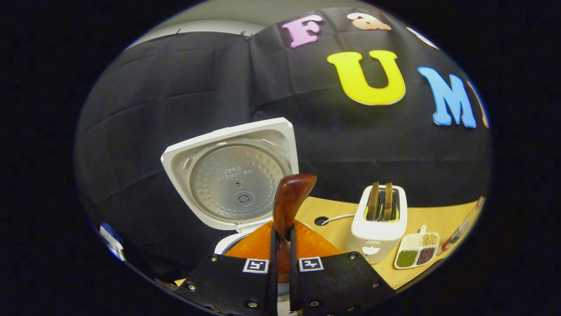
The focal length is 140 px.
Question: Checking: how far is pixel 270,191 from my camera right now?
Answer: Looks like 24.6 centimeters.

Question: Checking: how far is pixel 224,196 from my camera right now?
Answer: Looks like 22.7 centimeters.

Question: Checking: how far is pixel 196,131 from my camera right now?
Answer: Looks like 60.4 centimeters.

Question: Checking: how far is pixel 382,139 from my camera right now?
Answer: Looks like 48.5 centimeters.

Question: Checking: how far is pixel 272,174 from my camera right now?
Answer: Looks like 23.3 centimeters.

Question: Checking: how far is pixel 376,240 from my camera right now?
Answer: Looks like 18.0 centimeters.

